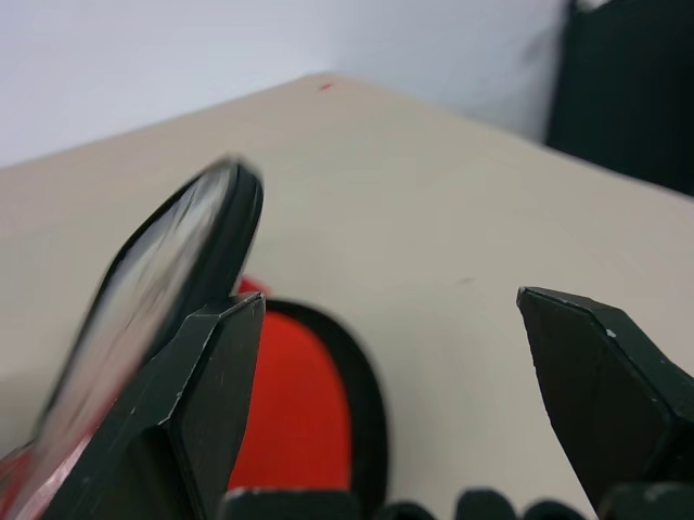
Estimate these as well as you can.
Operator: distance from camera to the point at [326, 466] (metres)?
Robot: 0.186 m
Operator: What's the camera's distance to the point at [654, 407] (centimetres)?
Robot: 6.0 cm
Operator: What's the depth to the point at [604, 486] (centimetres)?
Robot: 7.0 cm
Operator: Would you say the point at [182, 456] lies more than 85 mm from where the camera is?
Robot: no
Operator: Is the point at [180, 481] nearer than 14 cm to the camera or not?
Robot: yes
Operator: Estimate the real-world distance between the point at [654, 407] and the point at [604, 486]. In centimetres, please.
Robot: 1.9 cm
